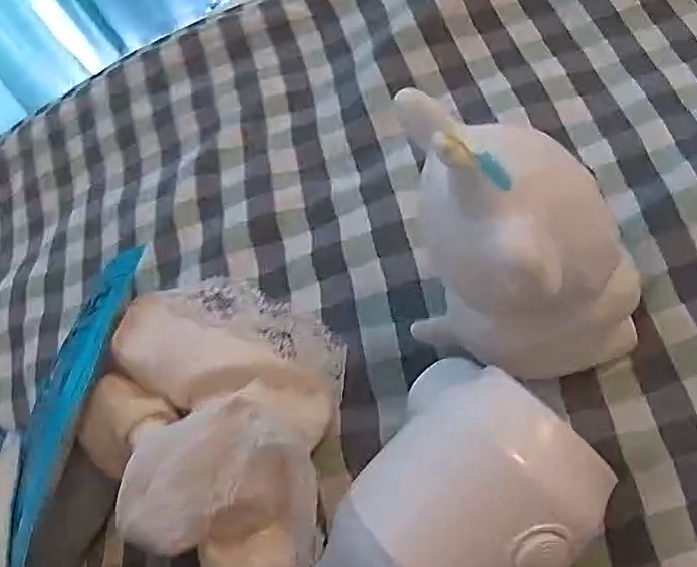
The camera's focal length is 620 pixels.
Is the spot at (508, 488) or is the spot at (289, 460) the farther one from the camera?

The spot at (289, 460).

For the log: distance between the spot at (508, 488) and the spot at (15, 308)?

8.4 inches.

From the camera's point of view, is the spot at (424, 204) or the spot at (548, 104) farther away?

The spot at (548, 104).

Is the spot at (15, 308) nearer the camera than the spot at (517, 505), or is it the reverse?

The spot at (517, 505).

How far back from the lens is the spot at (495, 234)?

4.2 inches.

